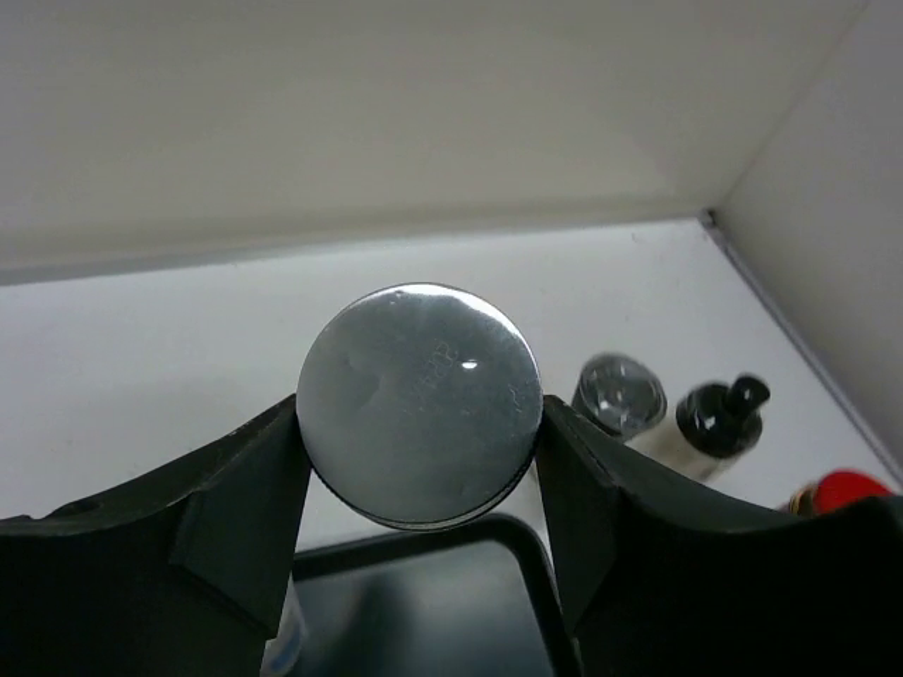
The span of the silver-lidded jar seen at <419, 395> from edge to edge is 57 mm.
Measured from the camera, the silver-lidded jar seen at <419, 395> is 127 mm away.
